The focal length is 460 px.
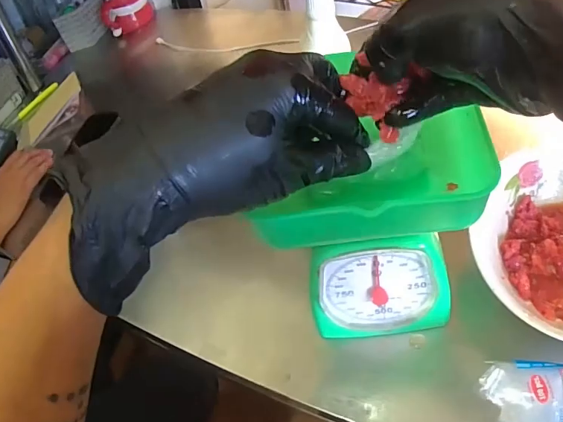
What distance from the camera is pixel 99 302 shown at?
0.637 ft

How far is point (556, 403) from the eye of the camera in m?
0.28

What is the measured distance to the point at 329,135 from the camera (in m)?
0.24

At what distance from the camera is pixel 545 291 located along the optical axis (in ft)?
1.17

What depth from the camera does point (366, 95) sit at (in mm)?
264

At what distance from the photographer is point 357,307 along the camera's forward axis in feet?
1.26
